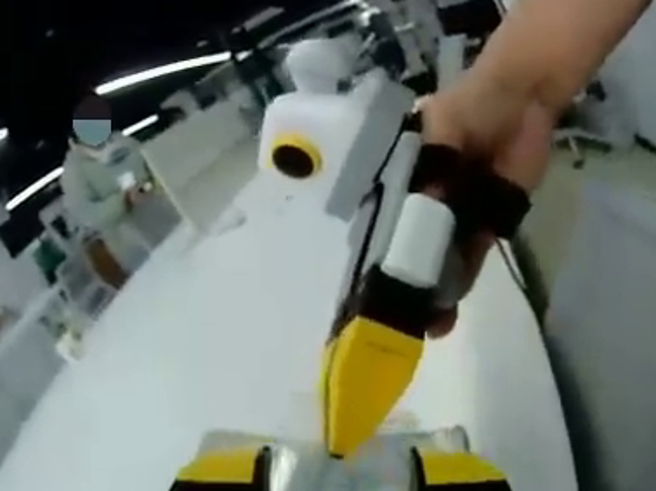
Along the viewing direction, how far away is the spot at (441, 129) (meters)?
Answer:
0.179 meters
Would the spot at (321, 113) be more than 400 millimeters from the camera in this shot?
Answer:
nope
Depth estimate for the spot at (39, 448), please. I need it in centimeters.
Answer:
54.4 centimeters
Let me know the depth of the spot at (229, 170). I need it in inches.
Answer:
56.0 inches
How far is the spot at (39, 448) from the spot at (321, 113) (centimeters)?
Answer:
90.7 centimeters
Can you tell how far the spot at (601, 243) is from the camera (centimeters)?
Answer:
23.3 centimeters
